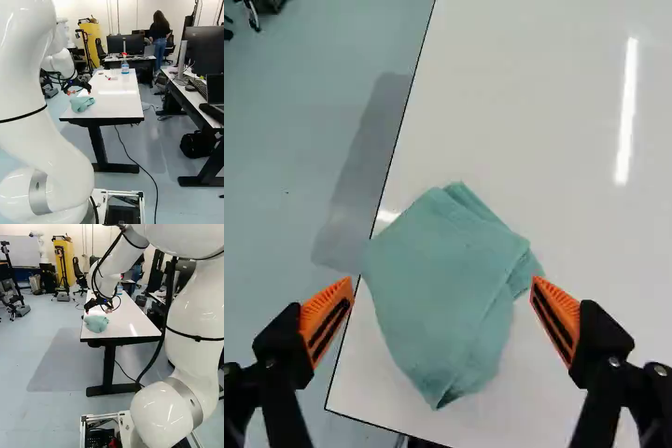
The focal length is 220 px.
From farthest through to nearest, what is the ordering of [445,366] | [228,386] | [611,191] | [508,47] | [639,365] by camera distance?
[508,47]
[611,191]
[639,365]
[445,366]
[228,386]

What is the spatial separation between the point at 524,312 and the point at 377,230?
20.9 centimetres

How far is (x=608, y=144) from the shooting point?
306mm

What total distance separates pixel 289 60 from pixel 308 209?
3.425ft

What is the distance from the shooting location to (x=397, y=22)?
1.405m

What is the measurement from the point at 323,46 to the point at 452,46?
5.156ft

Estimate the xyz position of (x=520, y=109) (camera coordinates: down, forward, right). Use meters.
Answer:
(-0.162, 0.323, 0.101)

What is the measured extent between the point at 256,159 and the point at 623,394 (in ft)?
5.560

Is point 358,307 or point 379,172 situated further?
point 379,172

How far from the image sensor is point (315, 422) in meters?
0.877

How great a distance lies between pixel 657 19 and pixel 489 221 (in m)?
0.436

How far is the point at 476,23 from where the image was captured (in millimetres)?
361

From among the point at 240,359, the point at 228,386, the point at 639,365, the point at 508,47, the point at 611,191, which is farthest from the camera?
the point at 240,359

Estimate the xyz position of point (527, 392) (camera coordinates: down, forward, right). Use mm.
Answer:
(186, 240, 88)

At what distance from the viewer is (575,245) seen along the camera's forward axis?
27.6cm

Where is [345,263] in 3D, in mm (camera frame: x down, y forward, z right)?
(194, 1056, -496)

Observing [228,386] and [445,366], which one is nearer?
[228,386]

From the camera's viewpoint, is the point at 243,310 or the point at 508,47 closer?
the point at 508,47

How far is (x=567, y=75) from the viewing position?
0.333 metres

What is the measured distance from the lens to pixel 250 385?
0.093 m

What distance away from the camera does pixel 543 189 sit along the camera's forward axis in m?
0.294

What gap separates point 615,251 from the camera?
27.2cm

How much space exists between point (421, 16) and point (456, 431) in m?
1.917
